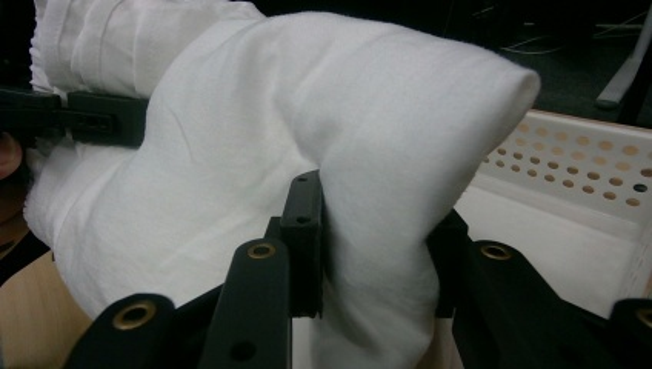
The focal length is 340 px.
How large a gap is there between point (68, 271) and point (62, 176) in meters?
0.049

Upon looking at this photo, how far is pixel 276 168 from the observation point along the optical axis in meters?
0.117

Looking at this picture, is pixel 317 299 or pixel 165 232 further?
pixel 165 232

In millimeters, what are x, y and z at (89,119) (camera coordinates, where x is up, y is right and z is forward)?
(31, -111, 156)

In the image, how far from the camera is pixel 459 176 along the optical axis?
70 millimetres

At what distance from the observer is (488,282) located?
2.47 inches

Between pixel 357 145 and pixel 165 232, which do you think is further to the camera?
pixel 165 232

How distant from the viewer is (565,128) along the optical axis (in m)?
0.272

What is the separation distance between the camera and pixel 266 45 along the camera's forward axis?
0.112m

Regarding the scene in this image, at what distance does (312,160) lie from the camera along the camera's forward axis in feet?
0.347

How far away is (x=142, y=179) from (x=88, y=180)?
0.040 meters

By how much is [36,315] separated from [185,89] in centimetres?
38.7

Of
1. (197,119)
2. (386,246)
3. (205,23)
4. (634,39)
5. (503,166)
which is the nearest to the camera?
(386,246)

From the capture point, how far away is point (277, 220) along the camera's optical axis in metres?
0.086

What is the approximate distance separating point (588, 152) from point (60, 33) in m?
0.360

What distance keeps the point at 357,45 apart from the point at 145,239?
0.119 m

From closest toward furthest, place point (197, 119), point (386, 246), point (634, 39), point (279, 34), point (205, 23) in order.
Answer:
point (386, 246)
point (279, 34)
point (197, 119)
point (205, 23)
point (634, 39)

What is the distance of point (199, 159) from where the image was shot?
0.139 metres

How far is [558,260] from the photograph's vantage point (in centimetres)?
27.0

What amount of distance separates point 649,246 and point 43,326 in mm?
550

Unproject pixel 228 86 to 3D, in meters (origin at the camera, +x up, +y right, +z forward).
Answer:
(0.035, -0.035, 0.120)

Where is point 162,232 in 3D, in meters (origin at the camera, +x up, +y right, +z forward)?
(-0.021, -0.070, 0.142)

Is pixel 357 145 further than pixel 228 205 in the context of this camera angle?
No
